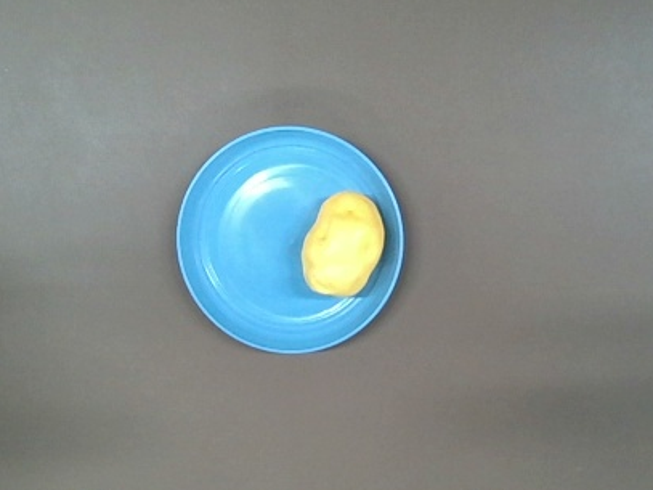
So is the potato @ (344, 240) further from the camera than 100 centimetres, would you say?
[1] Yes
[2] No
2

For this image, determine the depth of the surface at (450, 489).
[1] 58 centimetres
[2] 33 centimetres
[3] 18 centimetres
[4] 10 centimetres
1

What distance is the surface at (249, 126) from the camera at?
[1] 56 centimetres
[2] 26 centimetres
1

